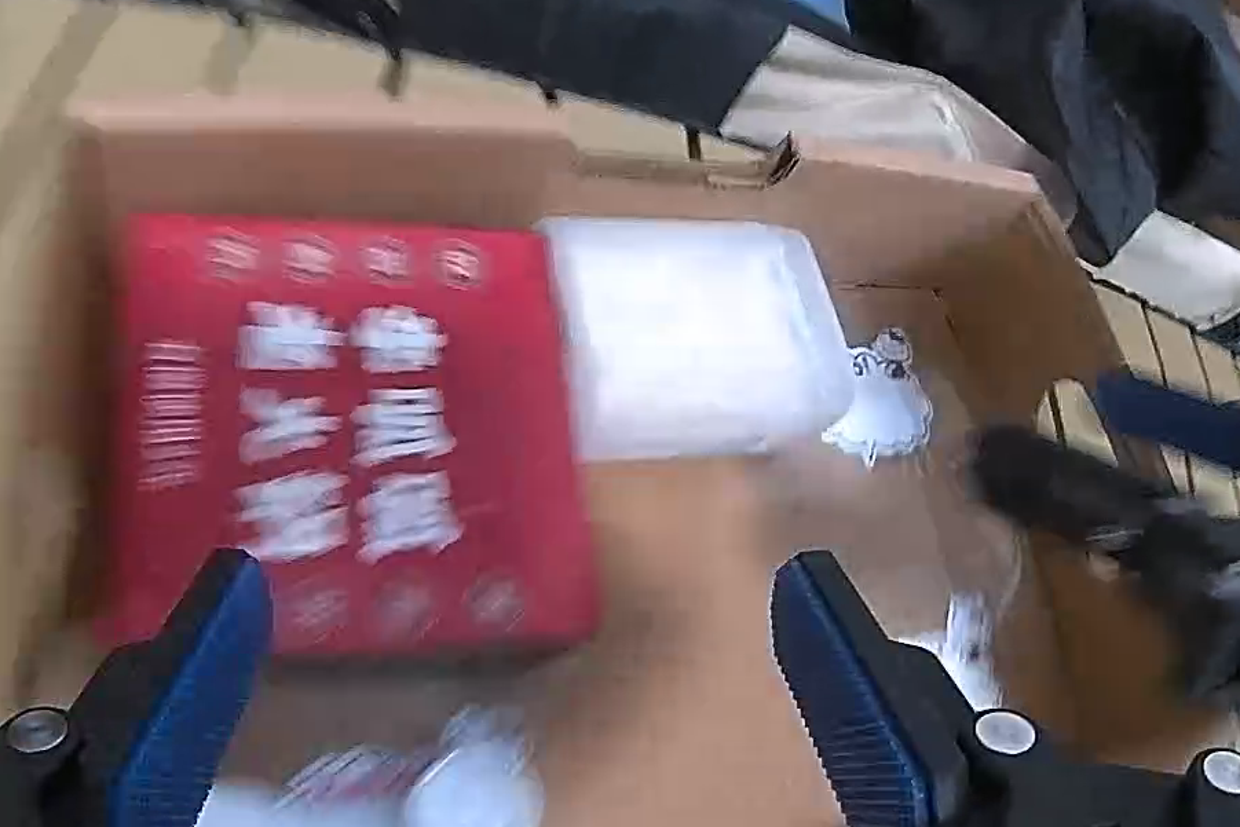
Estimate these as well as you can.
(1) Jaw opening for the flat red carton @ (351, 438)? (in inches) Leave out the unit.
Solution: 4.2
(2) distance camera the flat red carton @ (351, 438)
(in inches) Leave out the unit.
Solution: 7.2
